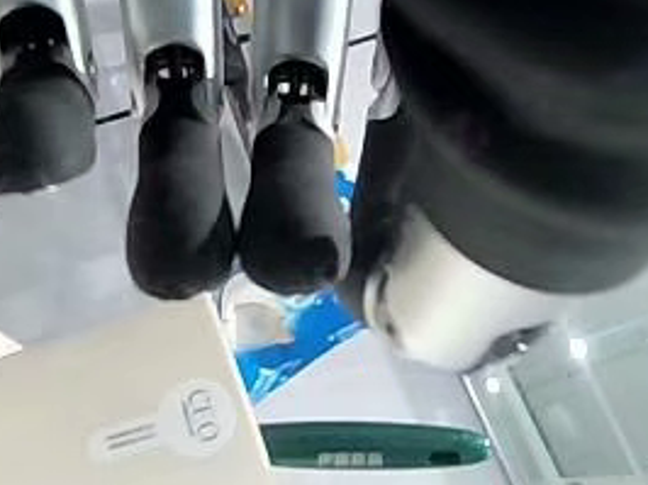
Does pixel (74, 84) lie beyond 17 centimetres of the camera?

no

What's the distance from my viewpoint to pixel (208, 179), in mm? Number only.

140

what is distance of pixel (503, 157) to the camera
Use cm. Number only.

8.0

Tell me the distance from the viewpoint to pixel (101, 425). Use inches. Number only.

8.7

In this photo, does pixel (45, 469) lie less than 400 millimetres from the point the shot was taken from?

yes

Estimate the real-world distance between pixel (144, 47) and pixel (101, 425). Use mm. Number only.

120

